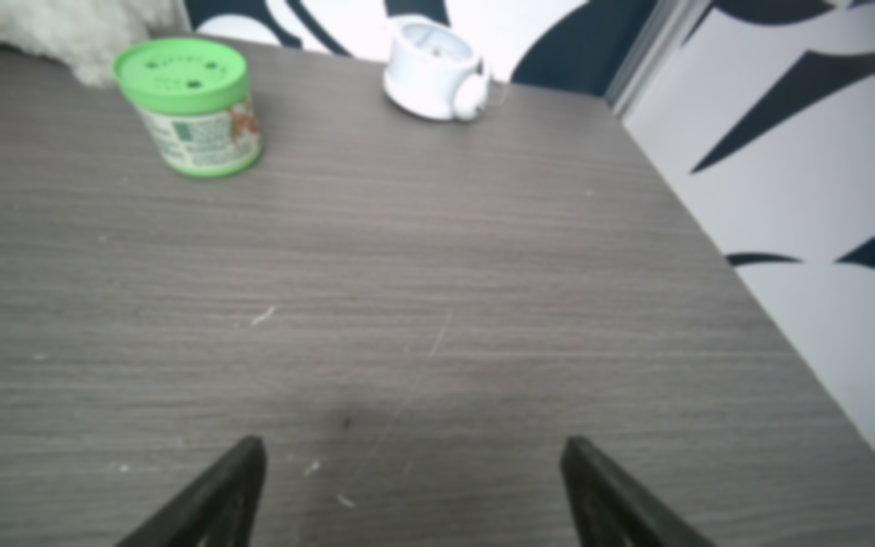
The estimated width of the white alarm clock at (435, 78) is ten centimetres.
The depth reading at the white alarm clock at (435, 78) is twenty-eight centimetres.
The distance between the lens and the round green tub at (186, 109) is seventeen centimetres.
